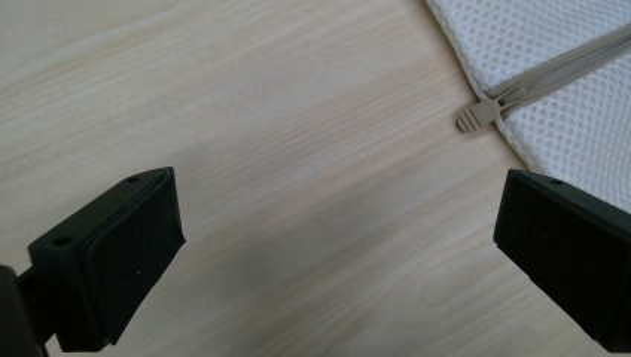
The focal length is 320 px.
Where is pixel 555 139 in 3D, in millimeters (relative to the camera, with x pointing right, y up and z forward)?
(112, 19, 150)

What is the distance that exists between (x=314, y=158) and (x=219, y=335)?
0.078 meters

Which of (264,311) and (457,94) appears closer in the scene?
(264,311)

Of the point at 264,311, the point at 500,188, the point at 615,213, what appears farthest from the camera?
the point at 500,188

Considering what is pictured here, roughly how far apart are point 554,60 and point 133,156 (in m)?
0.193

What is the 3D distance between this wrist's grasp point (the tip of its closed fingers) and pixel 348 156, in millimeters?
29

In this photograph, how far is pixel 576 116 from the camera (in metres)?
0.153

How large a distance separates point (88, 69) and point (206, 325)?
112mm

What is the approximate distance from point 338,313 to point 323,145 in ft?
0.226

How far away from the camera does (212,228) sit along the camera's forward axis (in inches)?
5.01

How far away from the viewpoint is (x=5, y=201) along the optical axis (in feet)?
0.390

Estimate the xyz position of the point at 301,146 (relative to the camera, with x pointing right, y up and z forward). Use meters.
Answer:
(-0.006, 0.014, 0.136)

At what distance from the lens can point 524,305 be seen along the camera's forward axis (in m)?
0.139

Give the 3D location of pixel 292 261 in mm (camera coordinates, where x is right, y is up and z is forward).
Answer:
(-9, -33, 129)

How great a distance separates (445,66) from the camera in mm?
151

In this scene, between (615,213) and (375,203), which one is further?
(375,203)

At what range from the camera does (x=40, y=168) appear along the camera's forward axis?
0.401 ft

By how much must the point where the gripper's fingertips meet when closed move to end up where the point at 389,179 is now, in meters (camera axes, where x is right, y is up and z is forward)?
(0.022, 0.002, 0.028)

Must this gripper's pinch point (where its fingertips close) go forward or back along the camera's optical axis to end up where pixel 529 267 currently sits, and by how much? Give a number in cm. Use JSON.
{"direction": "back", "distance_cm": 3.0}

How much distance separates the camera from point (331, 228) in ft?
0.436

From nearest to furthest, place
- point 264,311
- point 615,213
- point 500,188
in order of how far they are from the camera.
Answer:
point 615,213
point 264,311
point 500,188

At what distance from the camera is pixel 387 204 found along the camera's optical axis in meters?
0.137

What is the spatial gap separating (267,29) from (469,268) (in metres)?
0.136

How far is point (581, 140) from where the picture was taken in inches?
6.00

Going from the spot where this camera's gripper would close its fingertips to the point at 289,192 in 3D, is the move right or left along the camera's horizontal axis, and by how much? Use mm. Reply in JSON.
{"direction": "left", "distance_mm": 21}

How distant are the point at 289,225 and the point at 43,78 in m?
0.114

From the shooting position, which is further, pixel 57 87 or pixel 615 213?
pixel 57 87
